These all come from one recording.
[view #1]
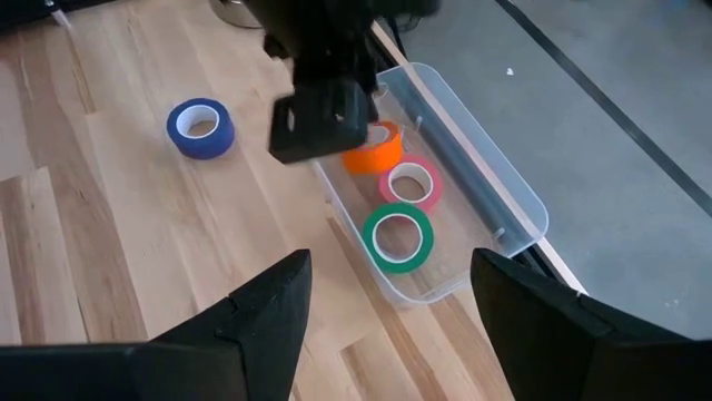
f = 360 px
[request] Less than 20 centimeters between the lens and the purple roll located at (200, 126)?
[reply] no
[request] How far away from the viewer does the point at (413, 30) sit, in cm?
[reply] 171.6 centimeters
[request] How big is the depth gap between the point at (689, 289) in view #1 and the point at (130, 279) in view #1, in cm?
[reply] 93.1 centimeters
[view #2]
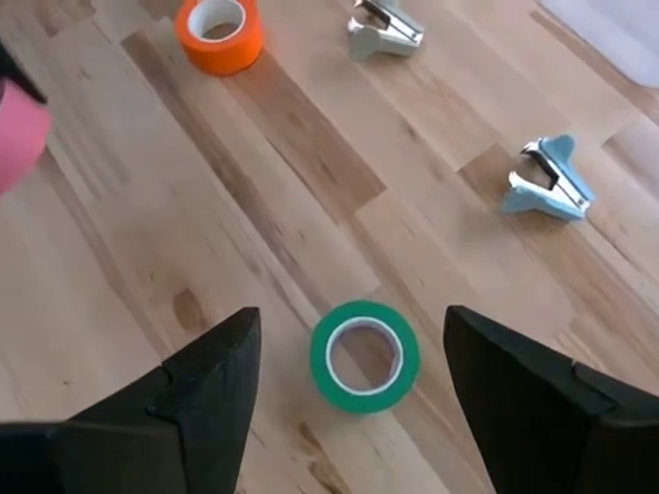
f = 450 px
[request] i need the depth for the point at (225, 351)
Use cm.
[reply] 7.8 centimeters
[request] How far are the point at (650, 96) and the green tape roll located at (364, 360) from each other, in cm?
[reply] 27.6 centimeters
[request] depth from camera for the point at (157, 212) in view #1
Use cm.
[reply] 34.5 centimeters
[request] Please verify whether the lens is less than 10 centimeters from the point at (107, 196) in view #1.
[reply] no
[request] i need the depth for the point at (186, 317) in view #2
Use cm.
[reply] 27.9 centimeters
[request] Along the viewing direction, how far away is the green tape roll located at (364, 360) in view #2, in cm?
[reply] 26.8 centimeters
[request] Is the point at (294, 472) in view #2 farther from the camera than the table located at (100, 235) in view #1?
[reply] no
